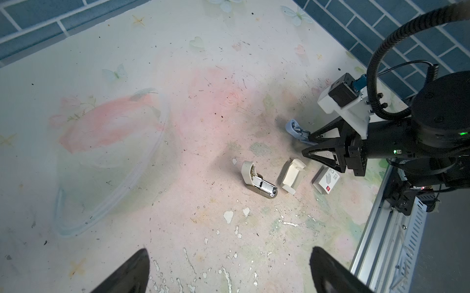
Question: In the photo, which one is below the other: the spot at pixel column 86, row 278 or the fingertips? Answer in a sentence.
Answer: The spot at pixel column 86, row 278 appears below the fingertips in the photo.

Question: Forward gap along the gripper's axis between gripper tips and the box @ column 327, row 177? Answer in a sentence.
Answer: The axial distance from the jaws to the box @ column 327, row 177 is 23.8 centimeters.

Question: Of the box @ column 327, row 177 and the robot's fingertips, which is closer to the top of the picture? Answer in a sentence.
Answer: The box @ column 327, row 177 is nearer the top of the picture than the robot's fingertips.

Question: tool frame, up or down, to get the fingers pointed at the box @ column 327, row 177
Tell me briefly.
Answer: Shift down.

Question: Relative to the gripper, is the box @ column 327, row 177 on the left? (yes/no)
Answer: no

